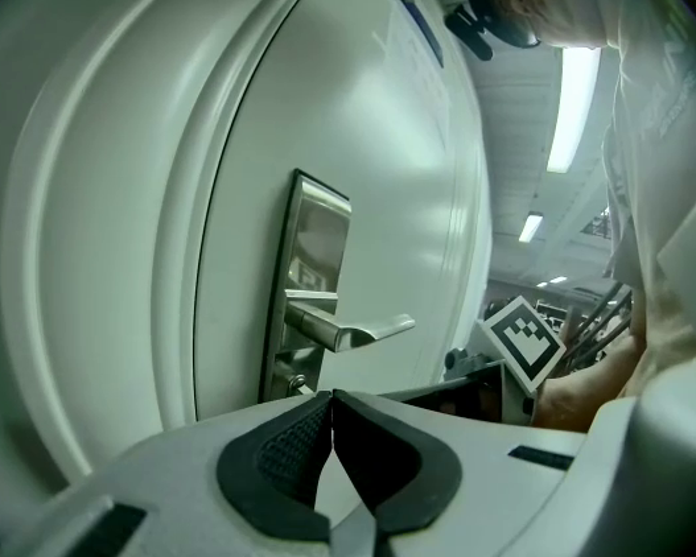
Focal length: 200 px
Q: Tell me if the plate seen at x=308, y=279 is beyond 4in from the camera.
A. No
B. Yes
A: B.
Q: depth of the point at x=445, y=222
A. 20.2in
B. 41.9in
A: A.
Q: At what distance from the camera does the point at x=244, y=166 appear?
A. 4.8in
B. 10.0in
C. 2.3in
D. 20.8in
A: A.
